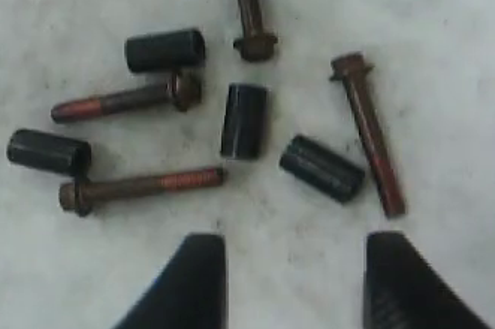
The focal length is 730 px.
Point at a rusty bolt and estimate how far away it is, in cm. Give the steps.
Position in the image: (80, 196)
Endpoints: (61, 202), (217, 167)
Span in the image = √((217 - 61)² + (202 - 167)²) = 160 px
True span ≈ 7.3 cm
Distance from the camera = focal length · true span / span in the image = 730 · 7.3 / 160 = 33.3 cm
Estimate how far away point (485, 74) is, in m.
0.319
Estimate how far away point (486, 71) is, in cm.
31.9
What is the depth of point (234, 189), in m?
0.333
